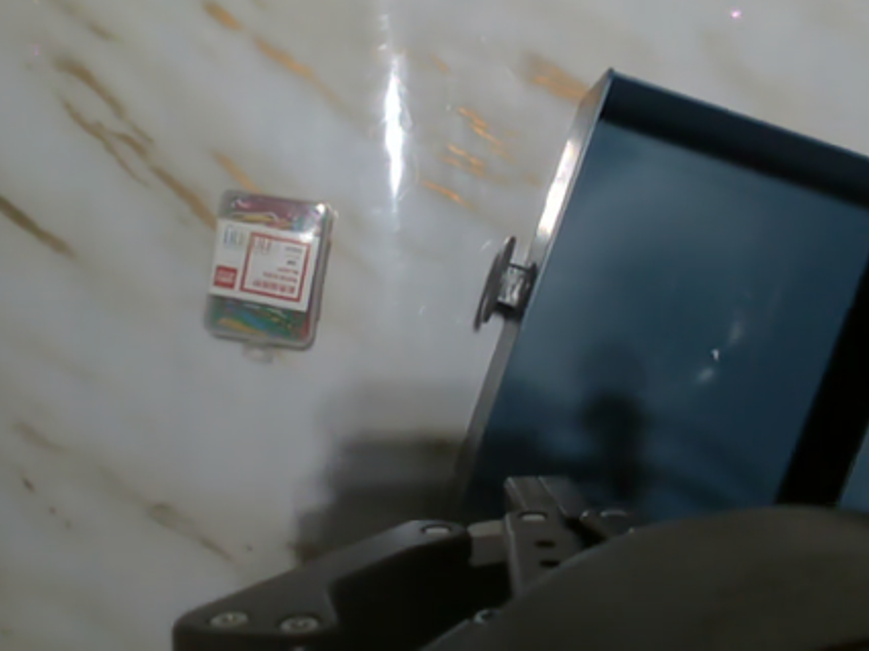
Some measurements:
Q: narrower than 2 centimetres, the small packet? Reply YES or NO.
A: NO
